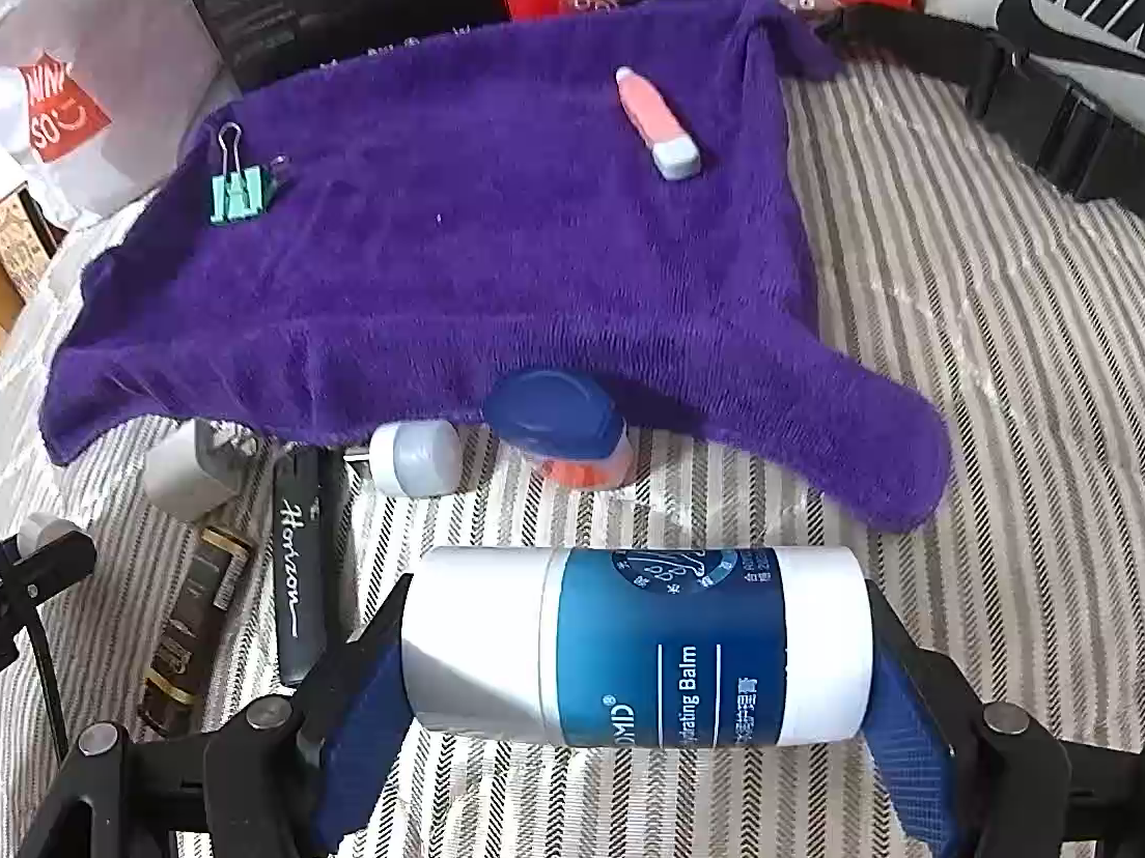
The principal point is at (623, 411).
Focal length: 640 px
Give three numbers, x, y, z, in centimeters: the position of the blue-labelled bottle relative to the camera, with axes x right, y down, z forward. [0.9, 3.4, 8.9]
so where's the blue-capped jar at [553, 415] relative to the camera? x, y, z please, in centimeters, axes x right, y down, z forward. [-2.1, -0.1, 15.6]
